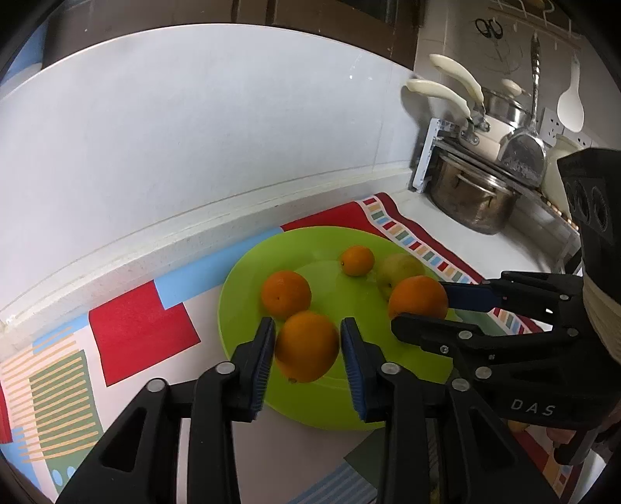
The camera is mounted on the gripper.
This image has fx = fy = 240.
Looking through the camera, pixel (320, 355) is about 0.104 meters away.
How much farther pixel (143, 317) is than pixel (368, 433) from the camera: 0.043 meters.
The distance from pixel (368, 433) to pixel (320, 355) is 0.096 meters.
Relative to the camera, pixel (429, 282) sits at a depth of 0.138 meters.
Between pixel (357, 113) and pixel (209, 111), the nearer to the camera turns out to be pixel (209, 111).
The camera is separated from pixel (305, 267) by 0.250 meters.
